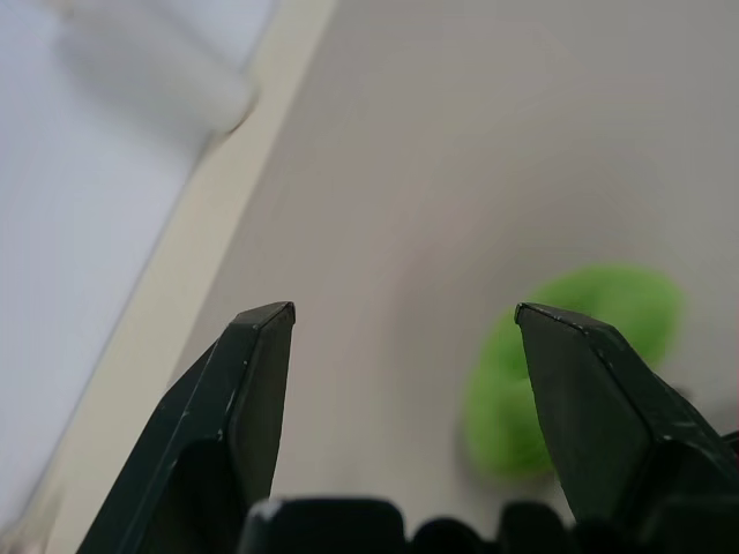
I need to know which of the spot at pixel x=168, y=201 and the spot at pixel x=239, y=242 is farther from the camera.
=> spot at pixel x=168, y=201
How much further from the camera does the spot at pixel x=54, y=418 appear to be than the spot at pixel x=218, y=388? Answer in centimeters.
=> 45.8
what is distance of the spot at pixel x=270, y=169 to the camera
Answer in centimeters.
=> 42.3
